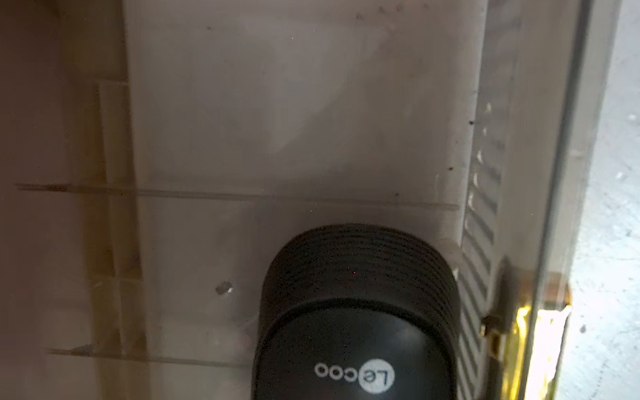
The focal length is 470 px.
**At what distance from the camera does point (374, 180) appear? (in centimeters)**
15.4 cm

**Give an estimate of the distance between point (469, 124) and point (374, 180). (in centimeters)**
3.3 cm

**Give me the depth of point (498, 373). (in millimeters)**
100 mm

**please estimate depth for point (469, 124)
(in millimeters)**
147 mm

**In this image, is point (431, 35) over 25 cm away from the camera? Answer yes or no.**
no

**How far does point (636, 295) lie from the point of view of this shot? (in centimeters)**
14.8 cm

